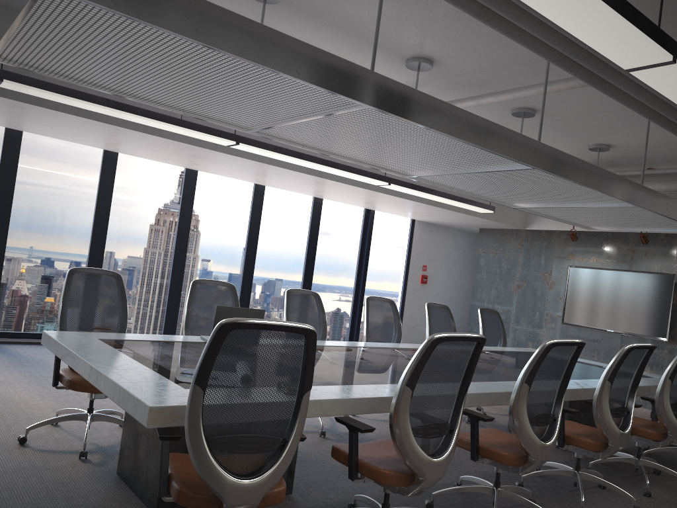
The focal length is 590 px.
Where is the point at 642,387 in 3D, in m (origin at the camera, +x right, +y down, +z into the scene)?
(2.56, 1.12, 4.93)

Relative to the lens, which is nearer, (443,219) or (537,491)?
(537,491)

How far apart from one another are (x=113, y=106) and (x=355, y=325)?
656 cm

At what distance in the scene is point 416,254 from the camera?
37.1ft

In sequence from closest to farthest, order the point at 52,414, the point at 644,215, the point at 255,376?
the point at 255,376
the point at 52,414
the point at 644,215

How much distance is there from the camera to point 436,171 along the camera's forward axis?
4.93 metres

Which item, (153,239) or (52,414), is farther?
(153,239)

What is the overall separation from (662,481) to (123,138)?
623cm

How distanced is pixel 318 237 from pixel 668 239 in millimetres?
5311

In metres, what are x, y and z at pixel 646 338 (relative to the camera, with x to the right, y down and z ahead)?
(4.41, 1.20, 8.37)

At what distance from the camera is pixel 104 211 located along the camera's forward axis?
7752mm

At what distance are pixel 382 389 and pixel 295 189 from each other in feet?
19.7

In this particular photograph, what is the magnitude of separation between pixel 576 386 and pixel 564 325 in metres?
5.47

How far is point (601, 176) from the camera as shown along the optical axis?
477cm

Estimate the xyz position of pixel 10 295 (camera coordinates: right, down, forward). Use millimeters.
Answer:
(-4000, 503, 7144)

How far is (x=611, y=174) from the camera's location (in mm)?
4878

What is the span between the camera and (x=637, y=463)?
15.6 feet

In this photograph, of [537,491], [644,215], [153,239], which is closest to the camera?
[537,491]

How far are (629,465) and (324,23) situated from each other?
4640 mm

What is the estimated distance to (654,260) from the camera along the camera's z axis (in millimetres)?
8557

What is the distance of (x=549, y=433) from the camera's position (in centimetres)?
349

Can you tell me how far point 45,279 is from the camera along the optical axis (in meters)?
7.37
